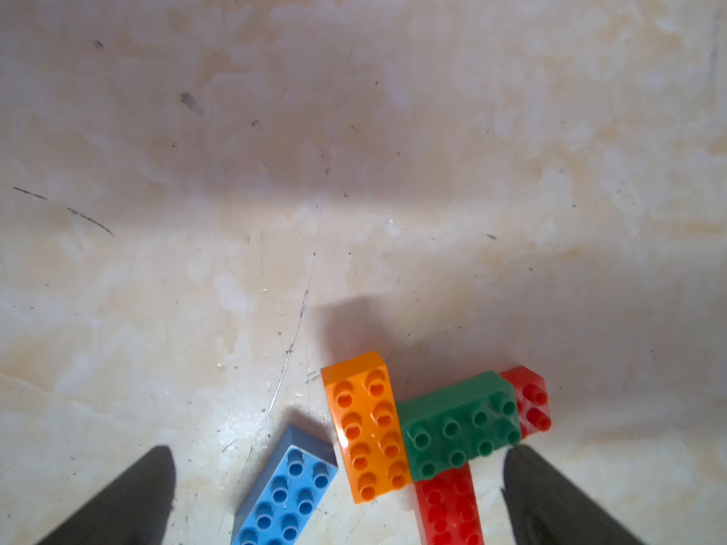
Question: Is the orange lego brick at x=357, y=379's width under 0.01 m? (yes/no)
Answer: No

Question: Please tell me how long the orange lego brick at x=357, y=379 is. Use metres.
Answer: Around 0.066 m

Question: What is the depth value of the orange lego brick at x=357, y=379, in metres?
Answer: Around 0.163 m

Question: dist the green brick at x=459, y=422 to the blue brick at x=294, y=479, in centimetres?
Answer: Around 9.2 cm

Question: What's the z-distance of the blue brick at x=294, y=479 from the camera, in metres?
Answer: Around 0.184 m

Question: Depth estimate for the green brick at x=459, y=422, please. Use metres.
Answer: Around 0.175 m

